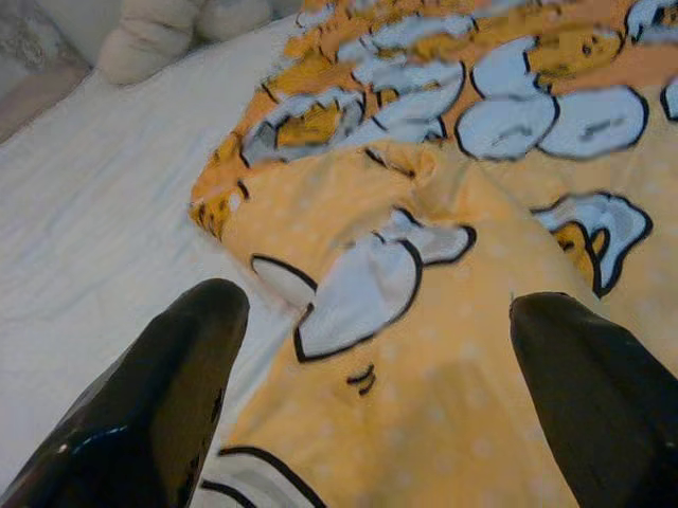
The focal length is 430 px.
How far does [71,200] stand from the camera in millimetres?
639

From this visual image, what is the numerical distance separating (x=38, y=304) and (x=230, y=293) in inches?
19.14

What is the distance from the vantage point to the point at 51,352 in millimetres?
410

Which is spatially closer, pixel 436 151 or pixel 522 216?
pixel 522 216

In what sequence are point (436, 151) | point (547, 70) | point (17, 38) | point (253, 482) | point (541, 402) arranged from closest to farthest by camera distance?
point (541, 402), point (253, 482), point (436, 151), point (547, 70), point (17, 38)

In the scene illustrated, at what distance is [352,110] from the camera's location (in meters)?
0.544

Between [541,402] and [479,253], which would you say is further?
[479,253]

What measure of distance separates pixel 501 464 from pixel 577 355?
0.522 ft

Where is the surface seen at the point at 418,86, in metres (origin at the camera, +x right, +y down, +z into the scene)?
(0.098, -0.213, 0.546)

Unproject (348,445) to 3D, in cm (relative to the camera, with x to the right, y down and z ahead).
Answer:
(0.4, 11.1, 24.9)

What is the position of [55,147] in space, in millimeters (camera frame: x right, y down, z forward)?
(-547, -203, 821)

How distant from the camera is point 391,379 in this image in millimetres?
251

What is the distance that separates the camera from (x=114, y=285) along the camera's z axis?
45.4cm

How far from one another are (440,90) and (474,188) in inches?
9.97

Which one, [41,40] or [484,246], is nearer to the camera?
[484,246]

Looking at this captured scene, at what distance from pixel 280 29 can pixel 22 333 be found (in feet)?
2.347

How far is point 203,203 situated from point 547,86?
0.400 metres

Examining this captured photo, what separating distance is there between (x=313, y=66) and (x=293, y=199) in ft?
1.250

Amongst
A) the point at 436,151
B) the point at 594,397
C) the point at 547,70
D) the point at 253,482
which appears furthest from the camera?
the point at 547,70

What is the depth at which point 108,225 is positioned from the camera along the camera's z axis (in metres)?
0.547

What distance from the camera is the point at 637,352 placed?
0.228 feet

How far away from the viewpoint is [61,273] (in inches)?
19.75

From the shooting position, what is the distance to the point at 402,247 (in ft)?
1.004
